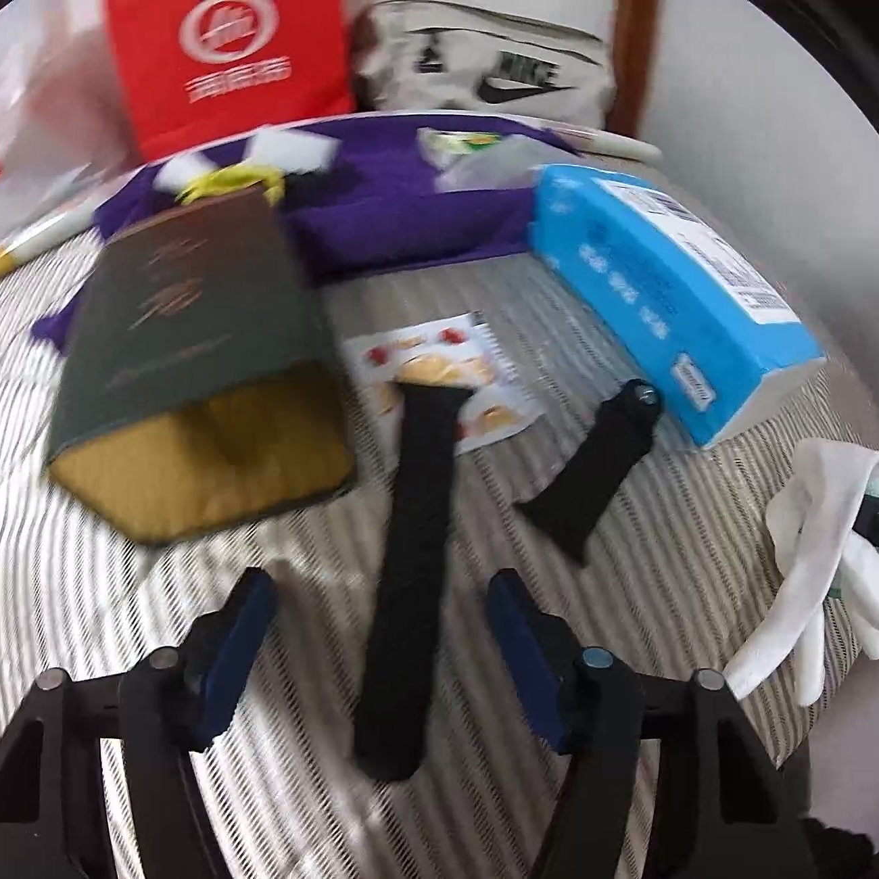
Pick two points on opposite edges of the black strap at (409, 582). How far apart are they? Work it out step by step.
Actual size ≈ 1.9 cm
Endpoints: (380, 579), (443, 587)
Apparent size = sqrt((443 - 380)^2 + (587 - 579)^2) = 64 px
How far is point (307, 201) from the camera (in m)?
0.230
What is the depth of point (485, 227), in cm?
19.0
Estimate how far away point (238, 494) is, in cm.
11.5
